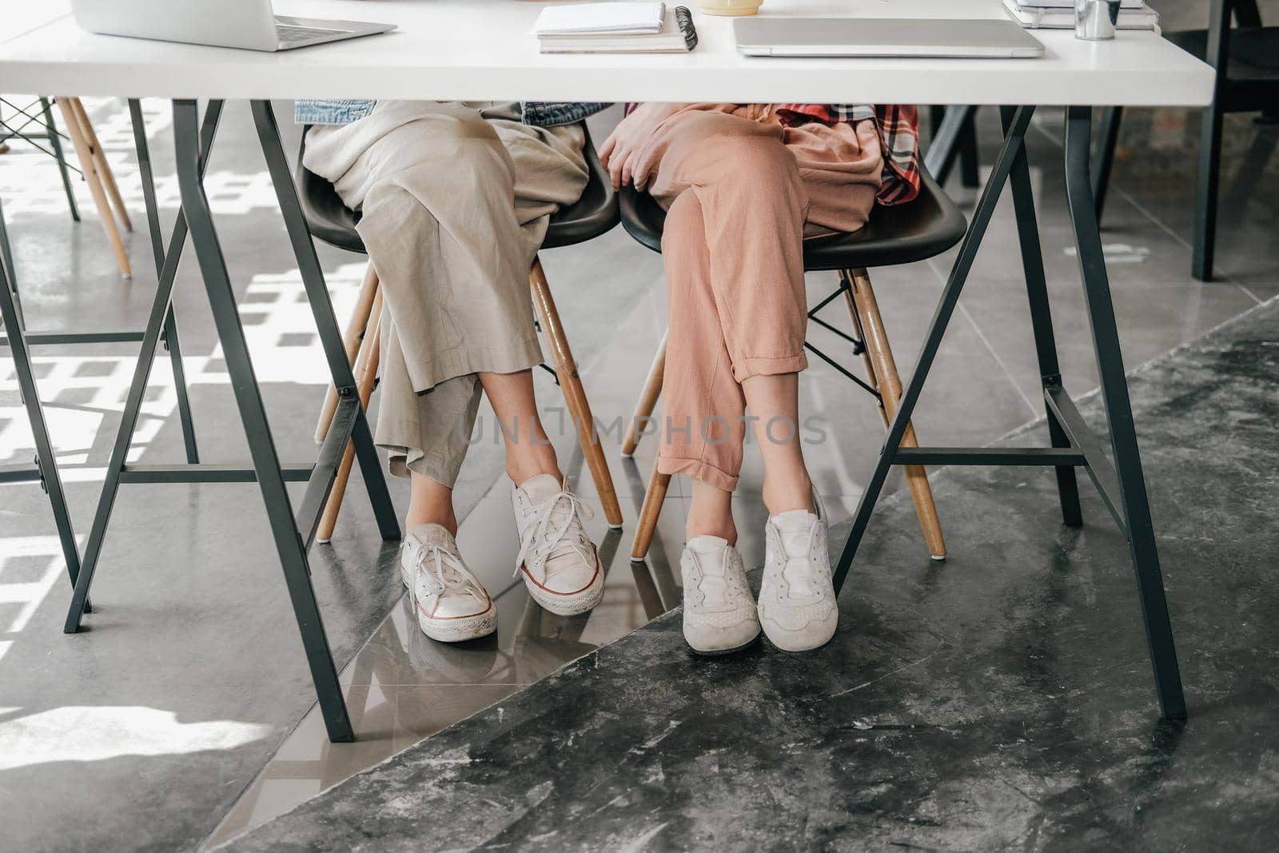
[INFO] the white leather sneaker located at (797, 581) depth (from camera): 88.7in
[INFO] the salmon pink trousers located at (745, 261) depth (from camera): 87.1in
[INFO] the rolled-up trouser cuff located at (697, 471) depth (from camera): 90.0in
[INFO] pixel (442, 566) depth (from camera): 92.4in
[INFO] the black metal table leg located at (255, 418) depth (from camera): 81.3in
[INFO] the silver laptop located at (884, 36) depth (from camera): 76.2in
